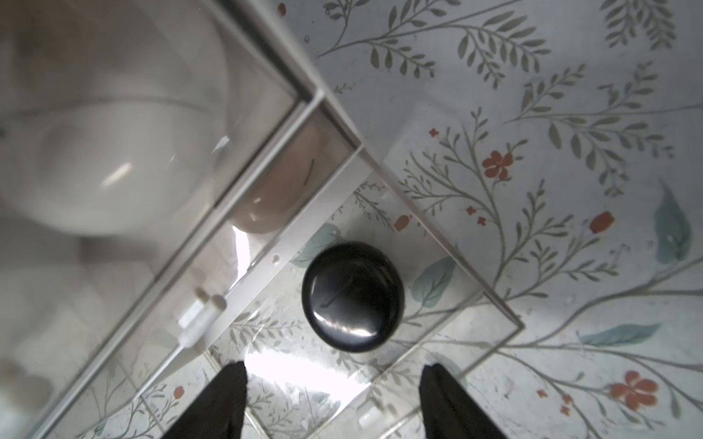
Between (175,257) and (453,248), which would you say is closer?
(175,257)

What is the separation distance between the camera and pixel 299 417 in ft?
0.543

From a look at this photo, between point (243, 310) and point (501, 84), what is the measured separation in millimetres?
178

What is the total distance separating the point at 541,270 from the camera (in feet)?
0.453

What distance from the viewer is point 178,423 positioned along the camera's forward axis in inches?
2.65

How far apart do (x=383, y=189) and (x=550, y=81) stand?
3.44 inches

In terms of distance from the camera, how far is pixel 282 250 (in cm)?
16.2

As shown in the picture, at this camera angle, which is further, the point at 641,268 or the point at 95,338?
the point at 641,268

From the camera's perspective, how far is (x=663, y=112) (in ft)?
0.418

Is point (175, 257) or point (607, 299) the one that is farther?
point (607, 299)

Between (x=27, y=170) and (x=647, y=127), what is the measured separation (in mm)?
199

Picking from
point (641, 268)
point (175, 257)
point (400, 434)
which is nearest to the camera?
point (175, 257)

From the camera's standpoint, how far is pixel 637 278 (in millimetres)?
131

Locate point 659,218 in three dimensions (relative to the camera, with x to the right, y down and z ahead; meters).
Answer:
(0.129, -0.001, 0.129)

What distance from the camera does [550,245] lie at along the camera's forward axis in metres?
0.137

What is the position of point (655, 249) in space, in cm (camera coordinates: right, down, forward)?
(12.8, 1.2, 12.9)

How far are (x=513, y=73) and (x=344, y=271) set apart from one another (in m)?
0.117

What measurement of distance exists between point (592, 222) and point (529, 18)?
0.091 meters

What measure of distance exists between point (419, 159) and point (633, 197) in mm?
91

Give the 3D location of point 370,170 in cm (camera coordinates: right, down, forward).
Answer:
(0.9, -2.4, 15.2)

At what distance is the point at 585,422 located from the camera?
0.136 metres

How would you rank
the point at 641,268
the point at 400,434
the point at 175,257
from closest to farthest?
the point at 175,257 < the point at 641,268 < the point at 400,434

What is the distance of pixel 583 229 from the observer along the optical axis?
134 millimetres
